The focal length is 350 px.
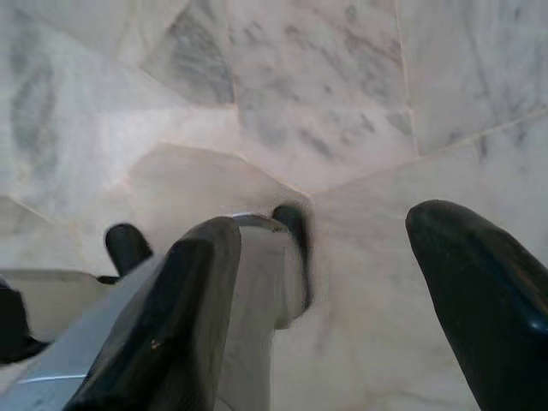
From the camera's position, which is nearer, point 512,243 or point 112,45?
point 512,243

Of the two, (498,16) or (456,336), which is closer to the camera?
(456,336)

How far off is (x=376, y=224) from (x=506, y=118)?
12.01 inches

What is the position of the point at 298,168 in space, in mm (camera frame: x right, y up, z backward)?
(45, 60, -637)

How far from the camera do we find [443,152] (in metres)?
0.632

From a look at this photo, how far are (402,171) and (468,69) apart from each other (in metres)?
0.220

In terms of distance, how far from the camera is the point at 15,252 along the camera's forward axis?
0.653 m

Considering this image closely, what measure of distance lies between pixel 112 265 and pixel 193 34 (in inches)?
17.89

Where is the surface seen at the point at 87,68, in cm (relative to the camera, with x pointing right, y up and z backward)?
(-34.7, 24.5, -64.0)

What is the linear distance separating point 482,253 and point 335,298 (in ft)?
1.992

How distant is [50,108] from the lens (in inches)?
25.38

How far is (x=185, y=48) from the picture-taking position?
633 millimetres

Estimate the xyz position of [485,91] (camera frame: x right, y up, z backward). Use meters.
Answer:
(0.387, 0.199, -0.625)

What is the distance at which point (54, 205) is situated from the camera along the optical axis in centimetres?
64.8

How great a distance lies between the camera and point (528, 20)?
0.619 meters

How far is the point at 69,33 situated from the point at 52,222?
35.4 cm

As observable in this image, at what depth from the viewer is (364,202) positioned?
63.7 centimetres

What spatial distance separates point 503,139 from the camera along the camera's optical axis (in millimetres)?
627

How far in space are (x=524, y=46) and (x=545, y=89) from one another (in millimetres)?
86

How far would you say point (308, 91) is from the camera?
631 millimetres

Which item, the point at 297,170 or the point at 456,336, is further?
the point at 297,170
